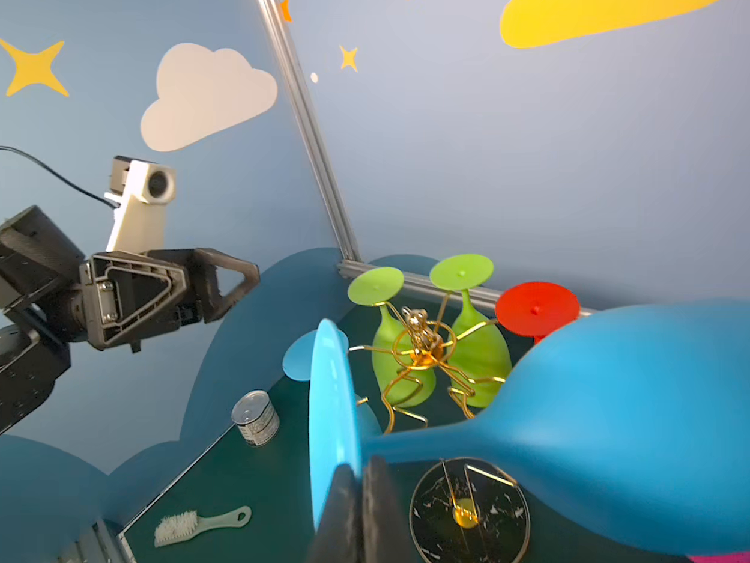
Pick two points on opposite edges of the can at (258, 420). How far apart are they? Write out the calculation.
Actual size ≈ 9.3 cm
Opposite edges: (243, 396), (270, 438)
Size in the image = sqrt((270 - 243)^2 + (438 - 396)^2) = 50 px
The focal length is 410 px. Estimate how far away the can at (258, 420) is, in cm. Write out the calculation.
Distance = focal length * actual size / size in the image = 410 * 9.3 / 50 = 76.3 cm
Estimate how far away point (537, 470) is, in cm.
11.5
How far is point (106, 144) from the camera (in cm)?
69.9
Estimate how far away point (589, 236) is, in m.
0.648
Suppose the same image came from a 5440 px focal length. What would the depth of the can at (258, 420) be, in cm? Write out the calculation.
Distance = focal length * actual size / size in the image = 5440 * 9.3 / 50 = 1011.8 cm
